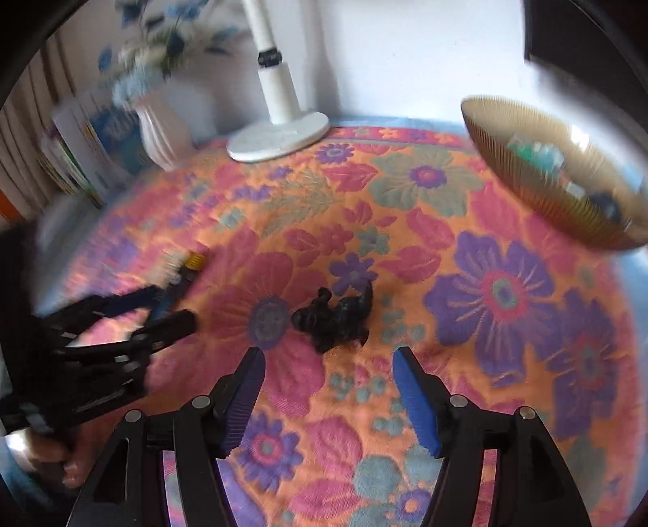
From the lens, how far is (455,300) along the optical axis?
0.14 meters

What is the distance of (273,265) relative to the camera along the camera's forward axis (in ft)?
0.60

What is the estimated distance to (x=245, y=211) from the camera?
22.9 cm

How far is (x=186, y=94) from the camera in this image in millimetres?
352

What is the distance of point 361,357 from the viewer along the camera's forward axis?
0.14 m

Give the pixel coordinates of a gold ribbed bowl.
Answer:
(539, 191)

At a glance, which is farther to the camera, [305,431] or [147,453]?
[305,431]

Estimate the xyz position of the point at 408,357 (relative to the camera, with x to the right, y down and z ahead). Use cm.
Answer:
(3.7, 3.2, 10.5)

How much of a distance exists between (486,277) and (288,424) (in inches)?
6.20

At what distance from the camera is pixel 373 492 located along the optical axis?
0.301 feet

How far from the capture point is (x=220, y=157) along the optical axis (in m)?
0.32

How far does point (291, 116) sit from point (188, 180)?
0.18 meters

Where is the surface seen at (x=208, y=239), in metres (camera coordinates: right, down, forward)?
(-0.112, -0.045, 0.215)

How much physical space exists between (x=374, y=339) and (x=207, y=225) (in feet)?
0.64

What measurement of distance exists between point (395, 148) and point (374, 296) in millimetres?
211

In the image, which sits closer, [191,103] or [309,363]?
[309,363]

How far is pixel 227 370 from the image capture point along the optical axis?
0.463 ft
